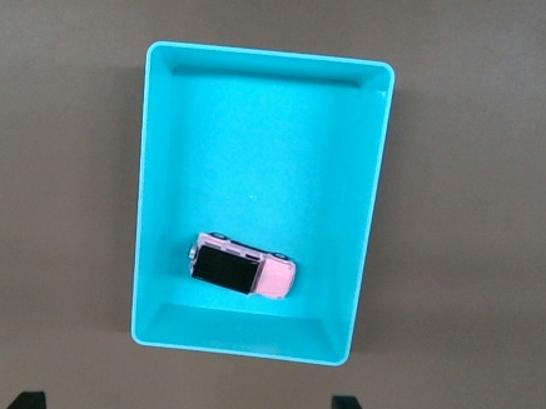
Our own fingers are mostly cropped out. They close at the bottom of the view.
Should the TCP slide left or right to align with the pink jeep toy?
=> right
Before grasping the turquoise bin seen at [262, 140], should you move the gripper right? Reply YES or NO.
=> YES
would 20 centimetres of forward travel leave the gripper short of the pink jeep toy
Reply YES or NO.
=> YES
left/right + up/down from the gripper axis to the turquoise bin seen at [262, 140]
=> 5.9 centimetres right, 11.7 centimetres up
